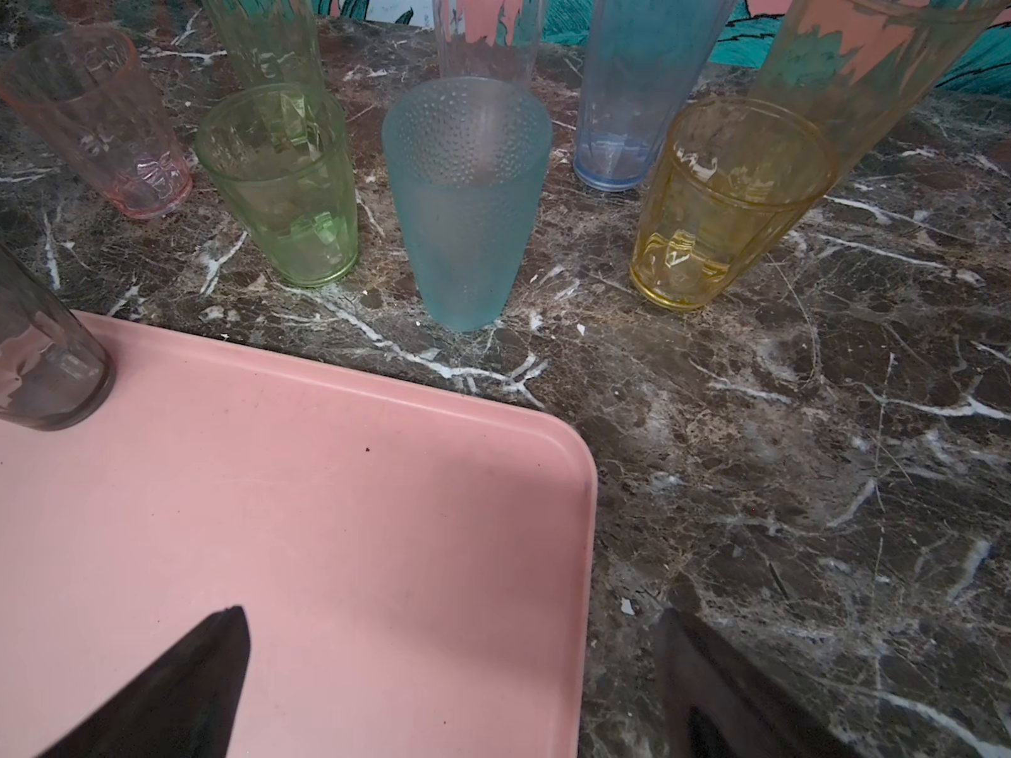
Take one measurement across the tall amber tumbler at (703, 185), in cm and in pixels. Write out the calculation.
Physical span ≈ 7.6 cm
Opposite edges: (664, 146), (768, 250)
Apparent span = sqrt((768 - 664)^2 + (250 - 146)^2) = 147 px
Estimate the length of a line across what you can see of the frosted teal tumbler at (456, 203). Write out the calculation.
Physical span ≈ 7.0 cm
Opposite edges: (397, 215), (540, 188)
Apparent span = sqrt((540 - 397)^2 + (215 - 188)^2) = 146 px
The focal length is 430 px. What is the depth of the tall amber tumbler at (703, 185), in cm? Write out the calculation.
Depth = focal length * physical span / apparent span = 430 * 7.6 / 147 = 22.2 cm
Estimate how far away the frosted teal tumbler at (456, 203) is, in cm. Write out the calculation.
Depth = focal length * physical span / apparent span = 430 * 7.0 / 146 = 20.6 cm
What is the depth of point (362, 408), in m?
0.261
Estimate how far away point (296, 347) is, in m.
0.286
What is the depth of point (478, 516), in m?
0.232
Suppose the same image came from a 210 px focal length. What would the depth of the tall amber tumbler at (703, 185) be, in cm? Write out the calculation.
Depth = focal length * physical span / apparent span = 210 * 7.6 / 147 = 10.9 cm
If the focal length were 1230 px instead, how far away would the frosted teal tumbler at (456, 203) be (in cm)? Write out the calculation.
Depth = focal length * physical span / apparent span = 1230 * 7.0 / 146 = 59.0 cm
